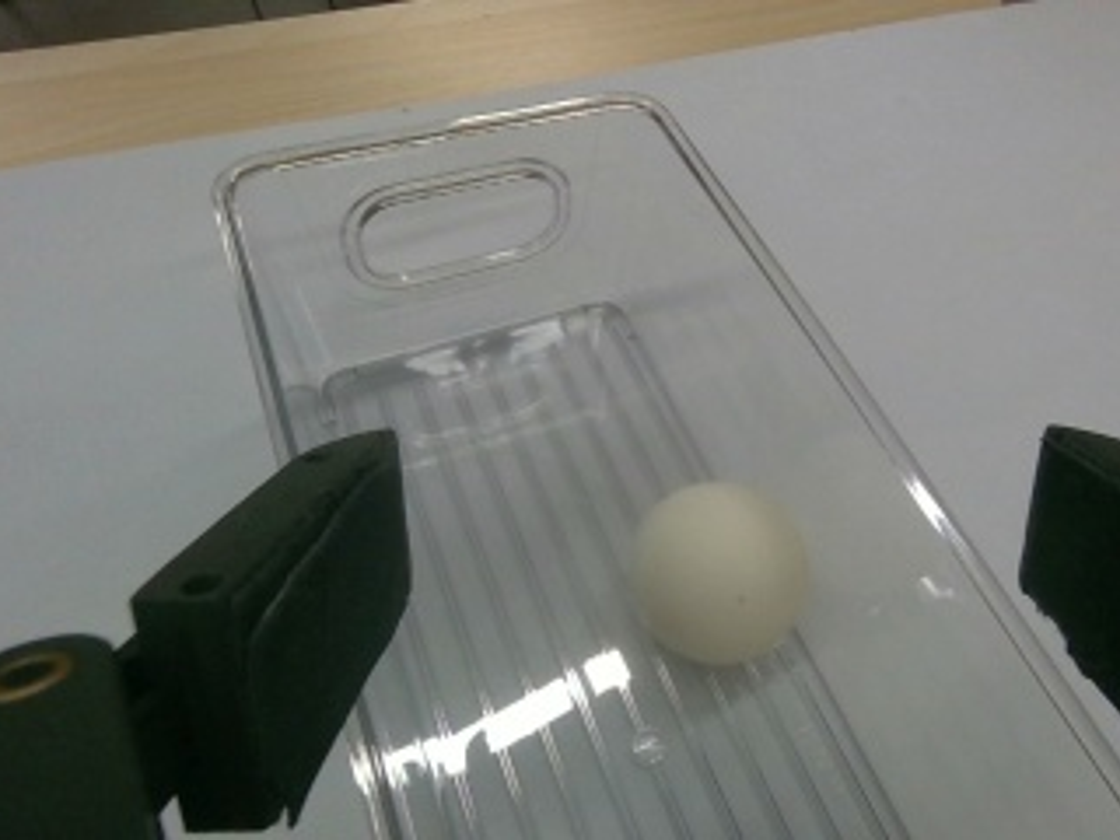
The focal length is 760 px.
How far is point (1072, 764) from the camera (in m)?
0.184
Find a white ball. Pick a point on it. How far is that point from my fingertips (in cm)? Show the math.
Where the fingertips would meet: pixel (705, 470), depth: about 11.4 cm
White ball: pixel (722, 572), depth: about 15.6 cm
Forward = object depth - fingertip depth = 15.6 - 11.4 = 4.2 cm
Right of the fingertips: about 0.7 cm
Down from the fingertips: about 2.4 cm
Total distance = sqrt(forward^2 + right^2 + down^2) = sqrt(4.2^2 + 0.7^2 + 2.4^2) = 4.9 cm
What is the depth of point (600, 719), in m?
0.175
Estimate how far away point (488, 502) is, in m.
0.200
